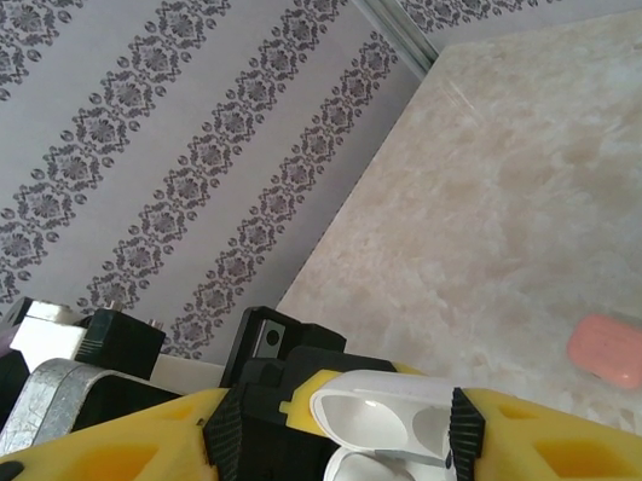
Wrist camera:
The salmon-pink closed case @ (612, 349) appears at a camera distance of 13.2 in.
The photo places pixel (322, 69) at a depth of 30.0 in.
The range from the camera to the lid @ (380, 401) is 4.5 in.
In the real scene, the lid @ (380, 401) and the salmon-pink closed case @ (612, 349) are separated by 11.8 in, point to point.
The z-distance from the camera to pixel (543, 328) is 16.0 in.
The range from the camera to pixel (389, 439) is 4.6 in.
From where the picture was taken, pixel (173, 10) is about 25.3 in away.
